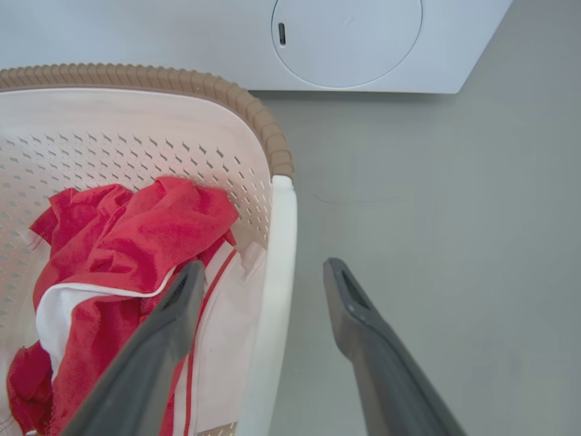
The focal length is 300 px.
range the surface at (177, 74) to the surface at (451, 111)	26.5 centimeters
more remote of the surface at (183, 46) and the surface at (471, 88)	the surface at (471, 88)
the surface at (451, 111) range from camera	30.4 centimeters
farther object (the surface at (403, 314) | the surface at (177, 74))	the surface at (403, 314)
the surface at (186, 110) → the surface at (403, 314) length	22.6 centimeters
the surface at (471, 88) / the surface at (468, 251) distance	16.3 centimeters
